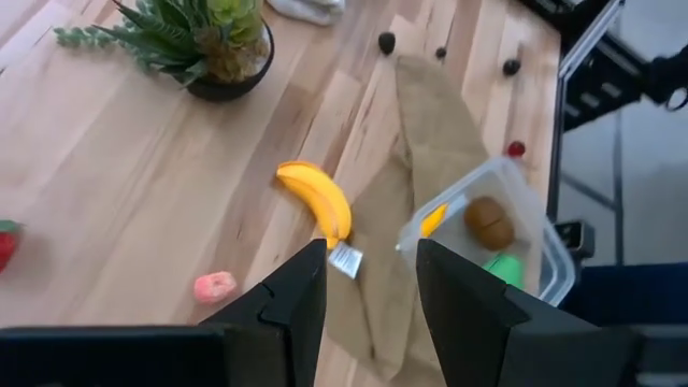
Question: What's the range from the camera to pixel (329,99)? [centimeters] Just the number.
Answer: 41

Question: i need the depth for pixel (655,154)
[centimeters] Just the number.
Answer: 246

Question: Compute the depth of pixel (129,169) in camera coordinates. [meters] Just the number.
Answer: 0.31

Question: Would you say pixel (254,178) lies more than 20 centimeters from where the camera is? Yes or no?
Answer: yes

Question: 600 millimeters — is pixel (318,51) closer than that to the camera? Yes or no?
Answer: yes

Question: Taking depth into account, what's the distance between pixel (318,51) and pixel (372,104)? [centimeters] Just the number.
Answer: 9

